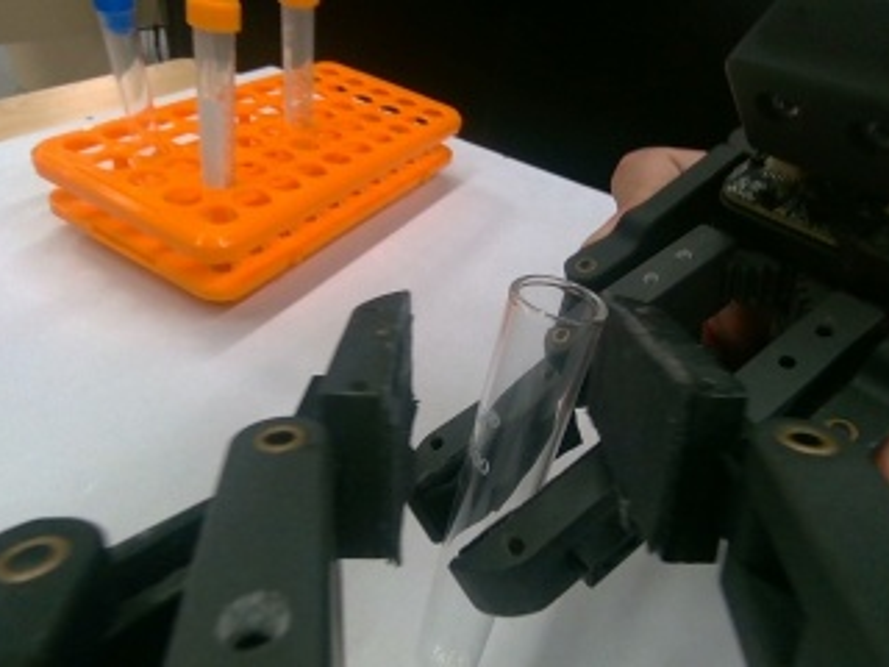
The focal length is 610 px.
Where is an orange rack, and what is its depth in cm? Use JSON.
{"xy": [320, 173], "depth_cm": 32.9}
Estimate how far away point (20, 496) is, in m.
0.21
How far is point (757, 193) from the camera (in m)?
0.14
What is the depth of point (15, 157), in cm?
36.9
